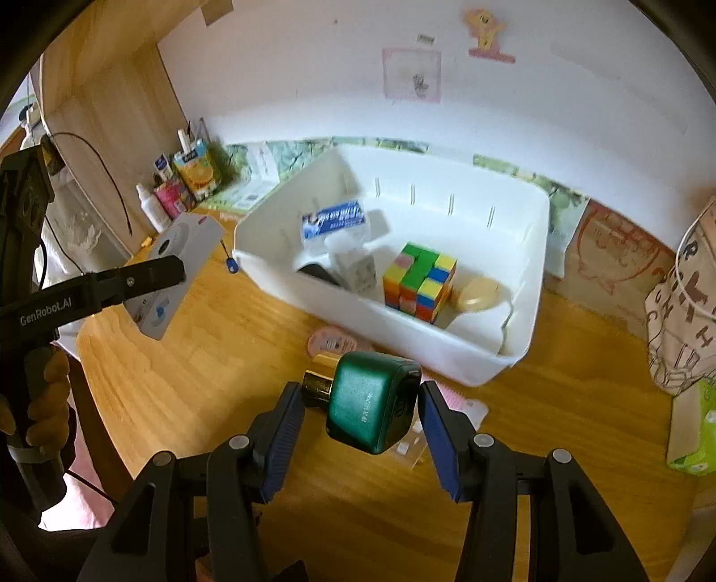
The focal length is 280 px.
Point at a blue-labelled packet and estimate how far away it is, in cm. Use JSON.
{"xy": [334, 220], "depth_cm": 33.2}
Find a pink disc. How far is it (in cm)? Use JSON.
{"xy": [331, 343], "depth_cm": 26.2}
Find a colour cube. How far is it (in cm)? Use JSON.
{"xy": [421, 282], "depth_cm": 23.9}
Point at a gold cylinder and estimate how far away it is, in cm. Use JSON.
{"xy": [316, 387], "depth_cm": 10.4}
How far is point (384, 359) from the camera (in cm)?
9.9
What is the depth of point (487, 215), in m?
0.33
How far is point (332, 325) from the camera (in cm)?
28.5
